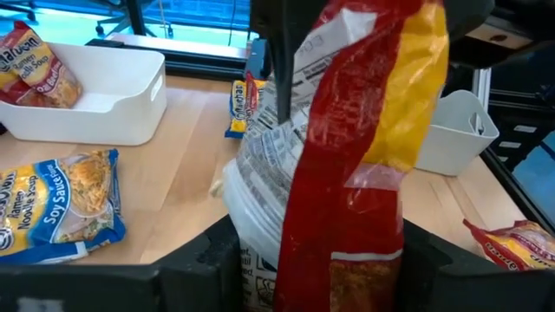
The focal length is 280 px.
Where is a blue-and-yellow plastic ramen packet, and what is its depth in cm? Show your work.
Pixel: (241, 109)
Edge pixels: (233, 137), (251, 75)
Apparent span = sqrt((251 - 233)**2 + (137 - 75)**2) = 65 px
True span ~ 9.0 cm
Distance from the camera = focal length * true span / apparent span = 280 * 9.0 / 65 = 38.8 cm
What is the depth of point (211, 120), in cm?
45.3
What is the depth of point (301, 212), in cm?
6.6
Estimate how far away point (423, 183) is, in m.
0.403
